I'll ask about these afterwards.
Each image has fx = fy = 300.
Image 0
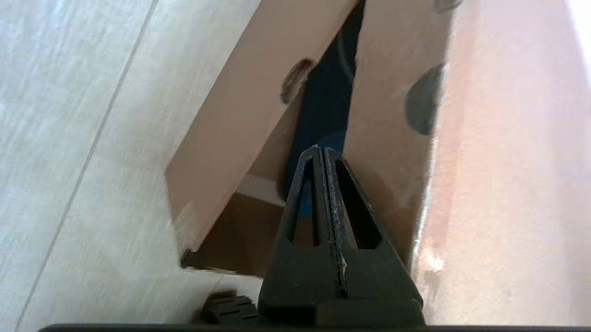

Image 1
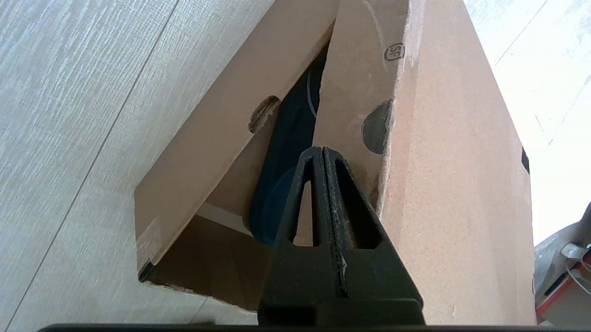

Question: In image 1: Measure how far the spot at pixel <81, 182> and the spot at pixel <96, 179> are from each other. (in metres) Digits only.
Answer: 0.013

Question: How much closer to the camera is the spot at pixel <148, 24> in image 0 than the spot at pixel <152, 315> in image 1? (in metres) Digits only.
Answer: 0.177

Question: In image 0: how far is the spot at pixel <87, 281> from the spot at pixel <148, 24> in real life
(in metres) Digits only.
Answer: 0.300

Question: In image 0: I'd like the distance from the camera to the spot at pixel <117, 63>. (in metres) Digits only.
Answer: 0.238

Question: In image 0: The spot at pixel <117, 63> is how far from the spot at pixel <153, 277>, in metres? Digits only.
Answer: 0.265

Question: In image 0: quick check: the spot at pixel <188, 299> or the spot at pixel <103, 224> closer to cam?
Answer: spot at pixel <103, 224>

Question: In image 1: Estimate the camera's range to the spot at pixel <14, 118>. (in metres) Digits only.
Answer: 0.247

